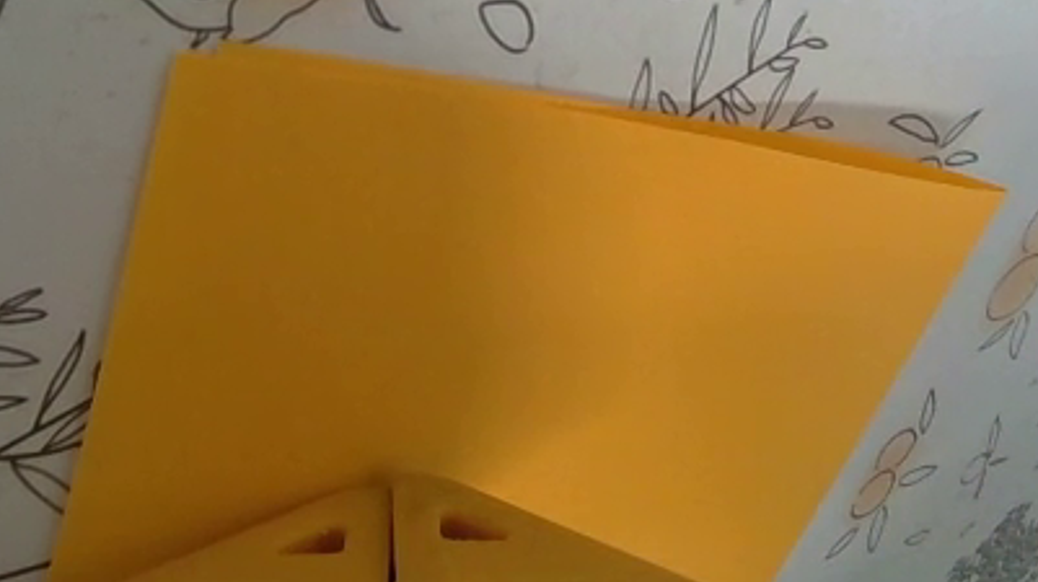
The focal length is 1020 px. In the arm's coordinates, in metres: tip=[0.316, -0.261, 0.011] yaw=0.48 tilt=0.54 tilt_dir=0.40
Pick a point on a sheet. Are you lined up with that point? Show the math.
Sheet: pixel (539, 311)
Going straight down, the gripper lands at: (384, 521)
Offset right in the picture ≈ 0.015 m
Offset up in the picture ≈ 0.020 m
Picture right, in the arm's axes = (cos(yaw), sin(yaw)) = (cos(0.48), sin(0.48)) = (0.887, 0.462)
Picture up, in the arm's axes = (-sin(yaw), cos(yaw)) = (-0.462, 0.887)
Move = offset right × picture right + offset up × picture up = 0.015 × (0.887, 0.462) + 0.020 × (-0.462, 0.887) = (0.004, 0.025) m
New position = tip + move = (0.316, -0.261) + (0.004, 0.025) = (0.320, -0.236) m
Length of the move = √(0.004² + 0.025²) = 0.025 m
Lined up (within 0.02 m)? 0.025 ≥ 0.02, so no
